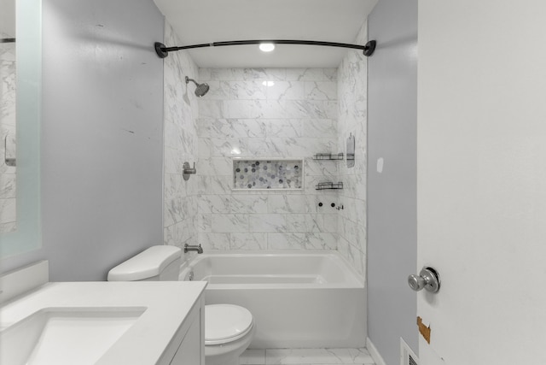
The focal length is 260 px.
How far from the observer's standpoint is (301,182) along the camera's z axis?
3043 mm

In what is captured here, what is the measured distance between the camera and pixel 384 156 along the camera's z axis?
1.75 metres

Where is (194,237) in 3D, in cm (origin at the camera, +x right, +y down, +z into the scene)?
(-85, 59, 283)

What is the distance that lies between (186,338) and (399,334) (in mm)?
1313

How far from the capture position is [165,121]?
206 cm

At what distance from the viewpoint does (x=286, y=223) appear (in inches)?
119

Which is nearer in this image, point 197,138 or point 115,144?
point 115,144

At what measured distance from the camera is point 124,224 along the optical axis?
4.97 feet

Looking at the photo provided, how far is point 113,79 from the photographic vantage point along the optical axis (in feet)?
4.63

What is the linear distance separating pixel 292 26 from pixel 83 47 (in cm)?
162

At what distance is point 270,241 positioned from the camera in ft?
9.91

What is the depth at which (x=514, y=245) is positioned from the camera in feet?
1.56

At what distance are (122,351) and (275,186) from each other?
2521mm

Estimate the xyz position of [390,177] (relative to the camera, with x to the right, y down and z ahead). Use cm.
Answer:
(74, -3, 166)

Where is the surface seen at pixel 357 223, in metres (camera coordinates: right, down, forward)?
(0.74, 0.36, 2.31)

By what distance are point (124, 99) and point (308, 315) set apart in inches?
76.9

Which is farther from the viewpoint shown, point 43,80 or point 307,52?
point 307,52

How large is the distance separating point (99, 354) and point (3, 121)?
782 millimetres

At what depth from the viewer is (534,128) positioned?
44 cm

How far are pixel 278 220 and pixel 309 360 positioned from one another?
1.41 m

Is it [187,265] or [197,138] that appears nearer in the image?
[187,265]

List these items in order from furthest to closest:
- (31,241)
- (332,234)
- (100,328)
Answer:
1. (332,234)
2. (31,241)
3. (100,328)

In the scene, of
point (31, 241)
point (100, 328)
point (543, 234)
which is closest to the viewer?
point (543, 234)
